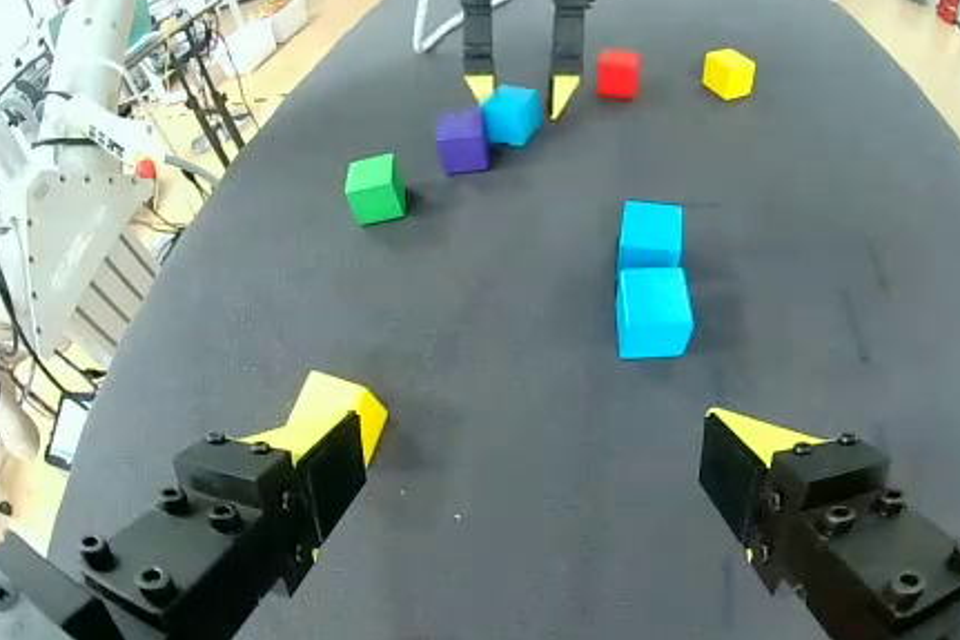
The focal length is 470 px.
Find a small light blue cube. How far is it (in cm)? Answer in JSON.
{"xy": [513, 112], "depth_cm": 30.5}
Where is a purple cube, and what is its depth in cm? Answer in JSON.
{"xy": [462, 143], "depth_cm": 29.1}
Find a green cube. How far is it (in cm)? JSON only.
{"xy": [373, 179], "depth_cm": 26.5}
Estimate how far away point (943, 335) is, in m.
0.198
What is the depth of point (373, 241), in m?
0.272
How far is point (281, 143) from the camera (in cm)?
35.9
